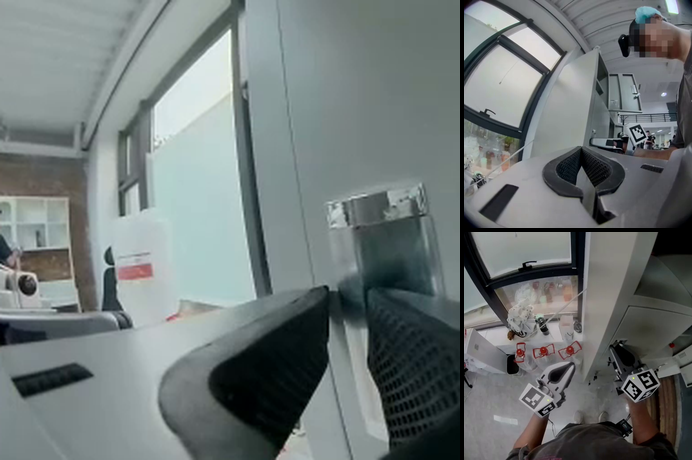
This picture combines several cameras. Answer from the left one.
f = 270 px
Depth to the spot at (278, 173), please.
12.8 centimeters
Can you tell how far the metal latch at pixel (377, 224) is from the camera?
9.2 centimeters
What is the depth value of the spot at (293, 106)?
11.5 centimeters
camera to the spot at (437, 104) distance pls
6.9 centimeters
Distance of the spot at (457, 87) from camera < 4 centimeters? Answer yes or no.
no
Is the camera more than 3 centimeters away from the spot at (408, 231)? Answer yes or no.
yes
